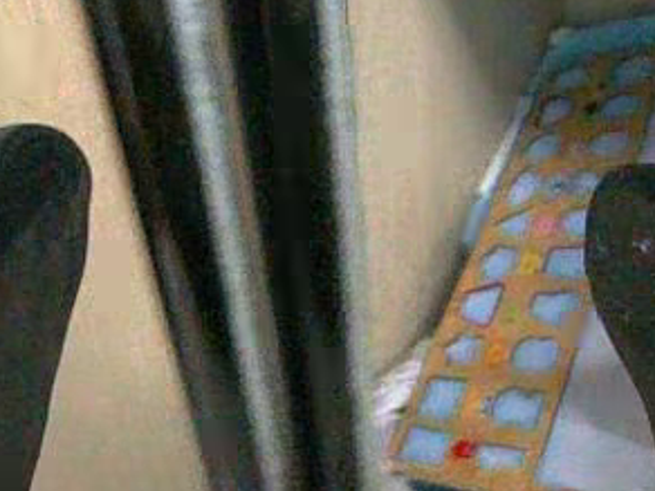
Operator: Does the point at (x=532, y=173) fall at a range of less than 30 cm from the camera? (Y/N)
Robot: N
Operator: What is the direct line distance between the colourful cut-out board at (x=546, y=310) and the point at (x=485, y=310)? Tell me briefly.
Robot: About 4.6 cm, straight-line.
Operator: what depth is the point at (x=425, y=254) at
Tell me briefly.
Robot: Approximately 64.8 cm.
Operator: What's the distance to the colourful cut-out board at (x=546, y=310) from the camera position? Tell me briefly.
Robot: That's 60.9 cm.
